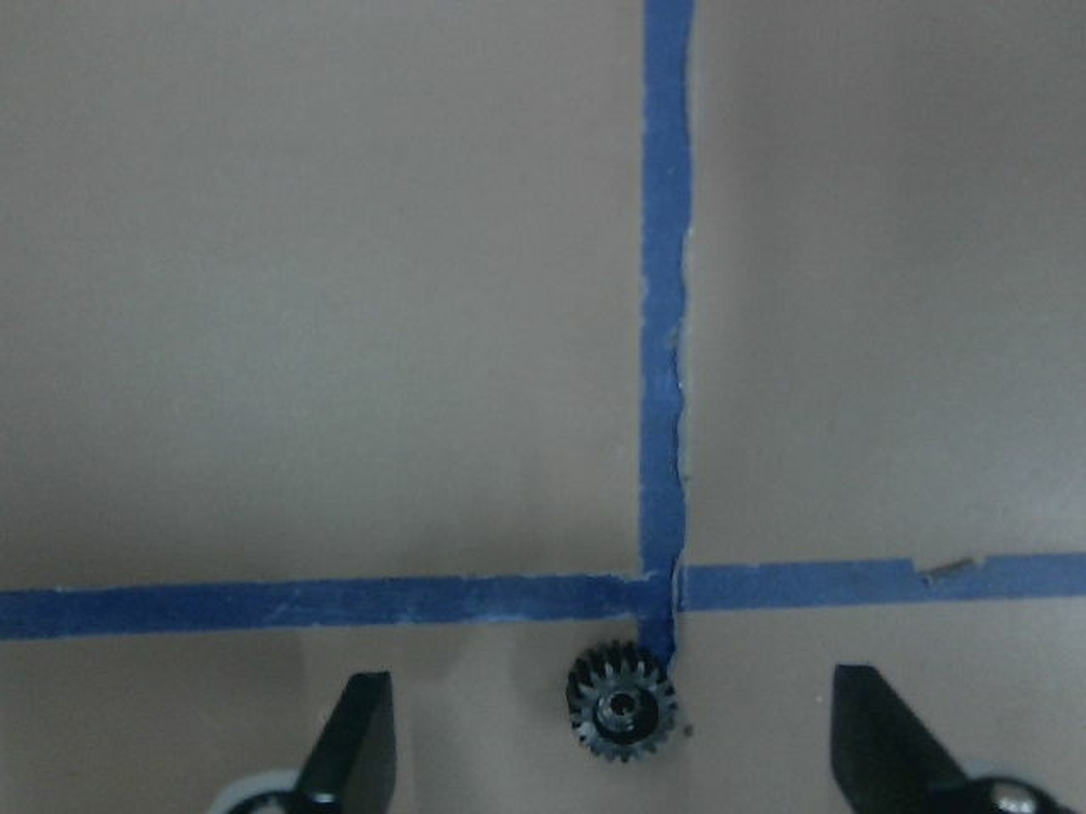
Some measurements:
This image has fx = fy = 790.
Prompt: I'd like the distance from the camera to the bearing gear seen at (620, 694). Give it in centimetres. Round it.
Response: I'd say 18 centimetres.

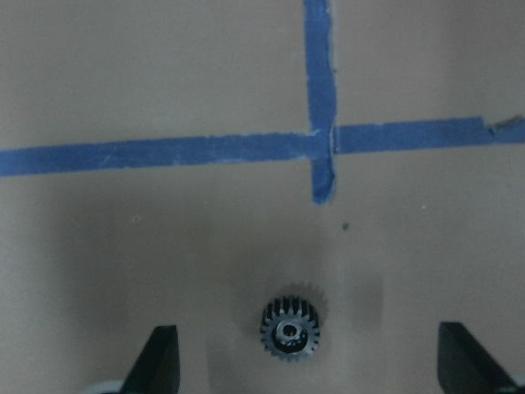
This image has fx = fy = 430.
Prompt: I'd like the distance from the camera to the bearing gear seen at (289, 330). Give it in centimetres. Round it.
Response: I'd say 18 centimetres.

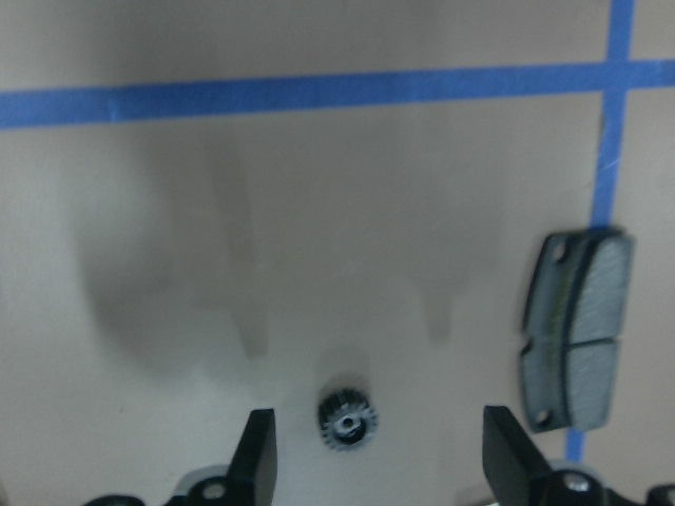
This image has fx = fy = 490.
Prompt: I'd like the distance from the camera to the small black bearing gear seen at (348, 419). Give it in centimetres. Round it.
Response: I'd say 20 centimetres.

